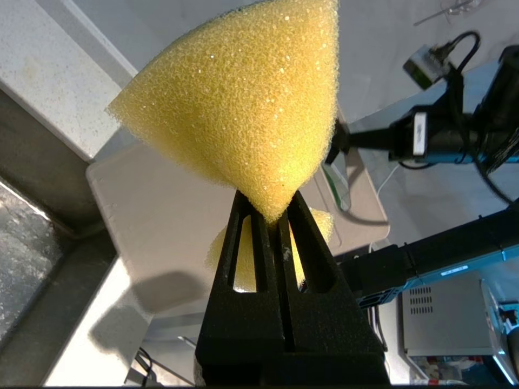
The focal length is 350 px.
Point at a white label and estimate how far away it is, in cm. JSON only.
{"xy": [421, 116], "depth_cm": 40.9}
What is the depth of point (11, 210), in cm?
63.3
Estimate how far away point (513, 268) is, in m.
1.291
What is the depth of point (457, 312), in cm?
118.9
